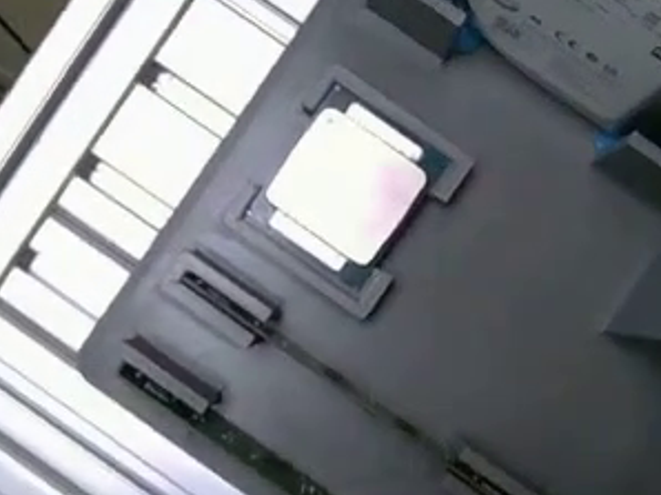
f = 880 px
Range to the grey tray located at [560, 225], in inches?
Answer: 11.8in
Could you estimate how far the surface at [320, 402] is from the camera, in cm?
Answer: 29.7cm
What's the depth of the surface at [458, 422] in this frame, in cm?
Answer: 29.6cm
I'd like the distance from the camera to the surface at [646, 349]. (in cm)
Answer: 29.7cm
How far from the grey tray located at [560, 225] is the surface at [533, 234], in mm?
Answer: 9mm
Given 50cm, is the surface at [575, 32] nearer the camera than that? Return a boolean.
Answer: true
